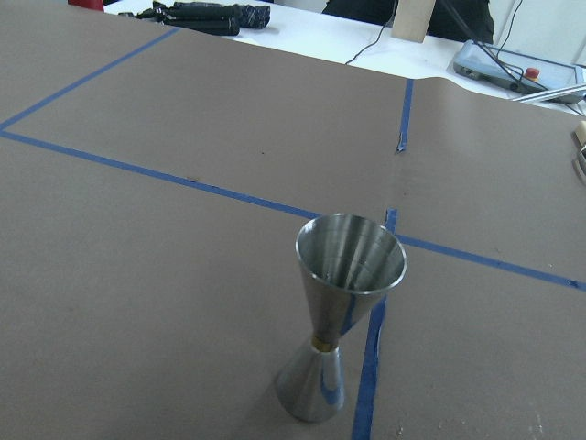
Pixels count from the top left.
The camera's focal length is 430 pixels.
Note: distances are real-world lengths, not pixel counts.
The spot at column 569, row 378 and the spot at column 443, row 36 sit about 1375 millimetres from each other.
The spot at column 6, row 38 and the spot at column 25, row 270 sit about 490 millimetres from each other.
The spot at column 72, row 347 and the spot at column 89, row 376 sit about 24 millimetres from each other.
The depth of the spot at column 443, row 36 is 1410 millimetres.
